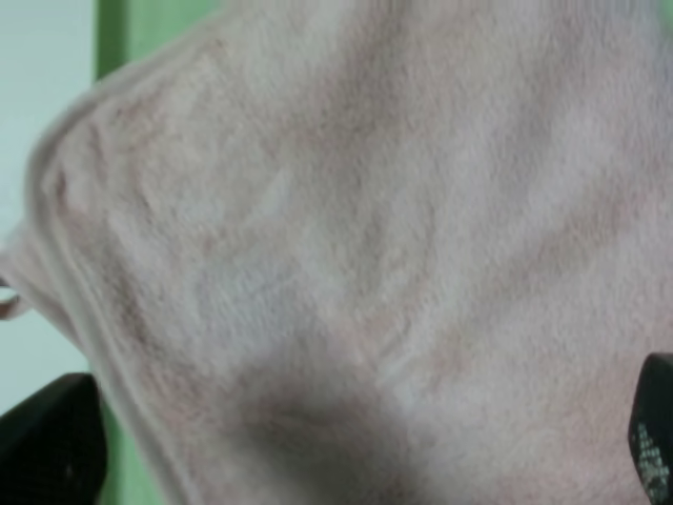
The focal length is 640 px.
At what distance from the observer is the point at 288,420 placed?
19.1 cm

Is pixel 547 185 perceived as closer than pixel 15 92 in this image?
Yes

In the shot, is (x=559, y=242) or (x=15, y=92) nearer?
(x=559, y=242)

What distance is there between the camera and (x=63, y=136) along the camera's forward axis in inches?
7.72

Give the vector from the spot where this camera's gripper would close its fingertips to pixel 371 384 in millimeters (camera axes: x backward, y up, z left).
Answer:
(-66, -8, -5)

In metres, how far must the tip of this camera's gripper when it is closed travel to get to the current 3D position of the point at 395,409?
0.068

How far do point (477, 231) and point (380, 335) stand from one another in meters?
0.041

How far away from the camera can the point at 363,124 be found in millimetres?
186

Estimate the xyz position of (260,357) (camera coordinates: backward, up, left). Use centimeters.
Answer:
(-19.0, -3.0, 2.4)

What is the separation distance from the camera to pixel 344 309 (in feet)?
0.617

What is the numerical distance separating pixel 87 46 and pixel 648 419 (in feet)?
0.702

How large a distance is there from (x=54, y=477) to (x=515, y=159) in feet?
0.443

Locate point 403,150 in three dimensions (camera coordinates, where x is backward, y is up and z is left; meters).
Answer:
(-0.185, 0.031, -0.018)

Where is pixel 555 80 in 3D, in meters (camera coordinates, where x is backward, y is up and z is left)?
(-0.176, 0.048, -0.058)

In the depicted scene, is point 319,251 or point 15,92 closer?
point 319,251

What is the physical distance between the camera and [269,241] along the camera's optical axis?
18.9cm

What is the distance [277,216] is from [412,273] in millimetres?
43

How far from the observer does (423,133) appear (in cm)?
18.4

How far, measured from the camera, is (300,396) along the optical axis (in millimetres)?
191

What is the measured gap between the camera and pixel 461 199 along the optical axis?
0.181m

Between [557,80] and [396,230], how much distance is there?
0.060 metres

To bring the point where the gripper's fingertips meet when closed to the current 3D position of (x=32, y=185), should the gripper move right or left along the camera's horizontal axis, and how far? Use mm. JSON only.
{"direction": "left", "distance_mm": 96}

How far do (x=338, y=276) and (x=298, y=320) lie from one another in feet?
0.059

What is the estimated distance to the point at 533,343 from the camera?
0.177m

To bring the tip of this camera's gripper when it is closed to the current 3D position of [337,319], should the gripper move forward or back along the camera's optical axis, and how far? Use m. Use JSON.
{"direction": "forward", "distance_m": 0.065}
